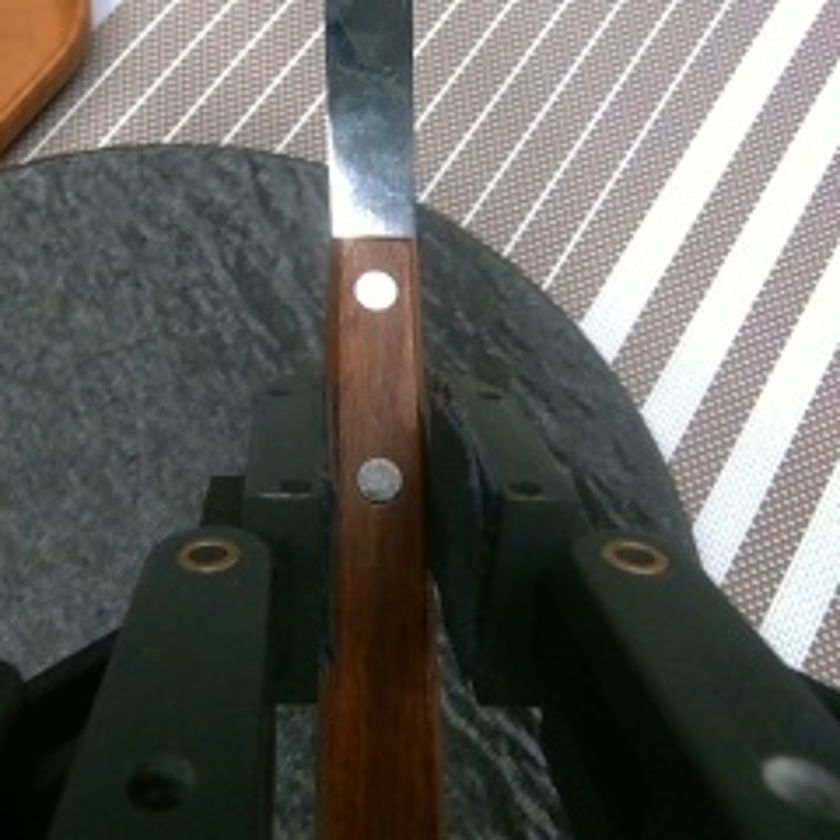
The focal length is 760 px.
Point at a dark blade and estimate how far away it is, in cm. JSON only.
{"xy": [365, 194], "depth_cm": 10.0}
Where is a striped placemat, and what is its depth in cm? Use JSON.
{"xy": [757, 169], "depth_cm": 20.1}
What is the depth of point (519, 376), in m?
0.162
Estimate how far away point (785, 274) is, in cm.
19.2
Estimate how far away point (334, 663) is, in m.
0.089
